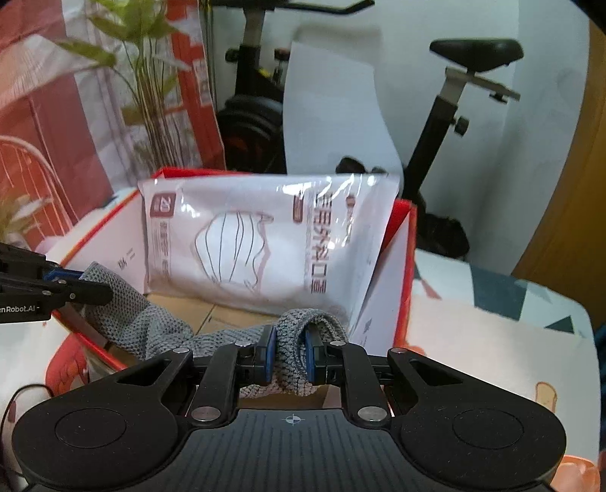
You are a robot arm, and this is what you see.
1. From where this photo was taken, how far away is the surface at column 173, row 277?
11.9in
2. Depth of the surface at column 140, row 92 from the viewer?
20.1in
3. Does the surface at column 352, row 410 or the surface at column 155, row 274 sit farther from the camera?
the surface at column 155, row 274
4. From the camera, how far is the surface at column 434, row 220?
40.6in
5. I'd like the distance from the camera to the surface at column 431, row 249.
38.8in
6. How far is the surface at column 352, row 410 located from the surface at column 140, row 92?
28.8in
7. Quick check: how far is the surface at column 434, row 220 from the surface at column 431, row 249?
5.3in
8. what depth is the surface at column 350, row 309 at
10.1in
